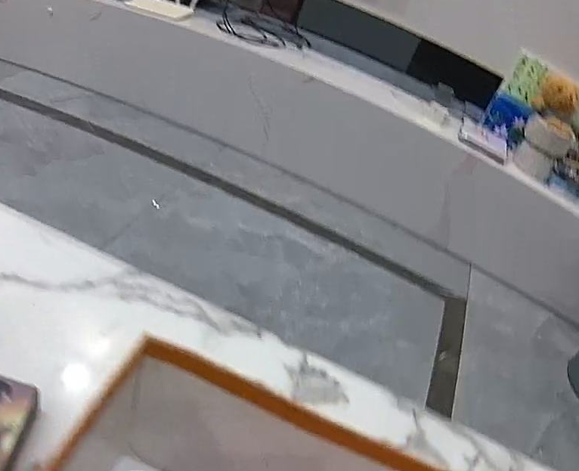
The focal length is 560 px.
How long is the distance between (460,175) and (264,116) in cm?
56.9

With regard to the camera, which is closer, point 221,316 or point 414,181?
point 221,316

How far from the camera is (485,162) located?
4.744ft

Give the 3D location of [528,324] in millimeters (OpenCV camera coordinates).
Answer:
(661, 226, 1447)

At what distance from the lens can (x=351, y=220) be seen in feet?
5.089

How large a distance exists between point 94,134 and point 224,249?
0.569 metres

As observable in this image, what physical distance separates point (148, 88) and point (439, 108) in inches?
34.35

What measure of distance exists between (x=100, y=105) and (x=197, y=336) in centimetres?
139.9

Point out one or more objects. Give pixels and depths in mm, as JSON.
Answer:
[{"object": "printed card", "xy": [0, 409], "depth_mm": 312}, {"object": "long low grey cabinet", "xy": [159, 67], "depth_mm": 1616}, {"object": "grey tiled floor", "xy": [295, 204], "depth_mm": 1513}, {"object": "white marble table", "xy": [53, 288], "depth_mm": 445}]

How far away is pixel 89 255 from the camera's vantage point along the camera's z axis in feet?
1.615

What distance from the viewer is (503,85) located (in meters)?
1.567

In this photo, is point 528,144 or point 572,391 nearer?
point 572,391

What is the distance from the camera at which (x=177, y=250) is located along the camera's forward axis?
120.1cm

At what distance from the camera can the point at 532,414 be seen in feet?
3.781

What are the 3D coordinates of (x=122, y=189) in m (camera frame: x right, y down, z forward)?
(-0.399, -0.120, 1.325)

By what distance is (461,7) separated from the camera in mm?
1513

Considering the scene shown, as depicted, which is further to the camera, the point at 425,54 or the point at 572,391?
the point at 425,54

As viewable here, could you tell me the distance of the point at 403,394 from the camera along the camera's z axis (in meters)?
1.068
